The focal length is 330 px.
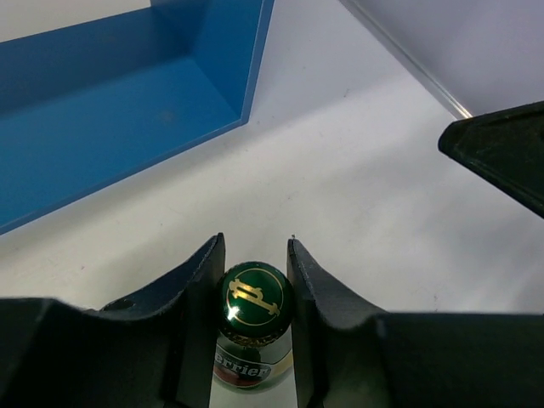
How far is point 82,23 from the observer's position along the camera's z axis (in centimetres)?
37.5

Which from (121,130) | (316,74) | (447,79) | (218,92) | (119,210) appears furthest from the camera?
(447,79)

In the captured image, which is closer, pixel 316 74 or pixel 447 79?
pixel 316 74

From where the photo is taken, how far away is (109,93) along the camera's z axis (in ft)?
1.124

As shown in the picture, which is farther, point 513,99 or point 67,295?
point 513,99

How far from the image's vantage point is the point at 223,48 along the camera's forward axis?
0.319 meters

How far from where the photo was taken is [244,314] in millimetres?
107

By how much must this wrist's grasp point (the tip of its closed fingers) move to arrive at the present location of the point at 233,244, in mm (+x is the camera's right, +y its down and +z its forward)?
(-29, 18, 162)

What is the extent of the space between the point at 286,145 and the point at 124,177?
0.562ft

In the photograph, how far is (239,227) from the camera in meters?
0.320

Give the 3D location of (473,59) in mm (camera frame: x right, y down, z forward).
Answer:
(296, -214, 481)

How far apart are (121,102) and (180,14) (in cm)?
11.6

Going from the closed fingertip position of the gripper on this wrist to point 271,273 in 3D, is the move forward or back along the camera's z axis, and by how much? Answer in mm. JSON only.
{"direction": "back", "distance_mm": 34}

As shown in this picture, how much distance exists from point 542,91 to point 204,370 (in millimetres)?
543

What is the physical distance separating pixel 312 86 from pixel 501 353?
1.397 ft

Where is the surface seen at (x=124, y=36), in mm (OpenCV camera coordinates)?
(-168, -194, 378)

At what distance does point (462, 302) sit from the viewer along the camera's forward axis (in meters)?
0.335

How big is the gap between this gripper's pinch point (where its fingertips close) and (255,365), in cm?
5.0

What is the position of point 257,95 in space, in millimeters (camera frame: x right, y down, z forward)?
(-16, -132, 396)

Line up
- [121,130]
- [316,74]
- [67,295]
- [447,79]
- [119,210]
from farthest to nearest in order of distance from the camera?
[447,79] → [316,74] → [121,130] → [119,210] → [67,295]

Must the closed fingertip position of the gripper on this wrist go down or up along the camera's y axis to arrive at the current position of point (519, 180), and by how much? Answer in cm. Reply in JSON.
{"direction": "up", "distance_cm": 2.7}

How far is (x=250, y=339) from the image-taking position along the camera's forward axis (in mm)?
107

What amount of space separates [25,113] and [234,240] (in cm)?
23.3

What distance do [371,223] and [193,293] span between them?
0.292 meters

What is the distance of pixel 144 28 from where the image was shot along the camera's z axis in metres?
0.390

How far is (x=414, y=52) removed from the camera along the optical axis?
1.763ft

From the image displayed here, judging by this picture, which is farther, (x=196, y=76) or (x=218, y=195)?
(x=196, y=76)
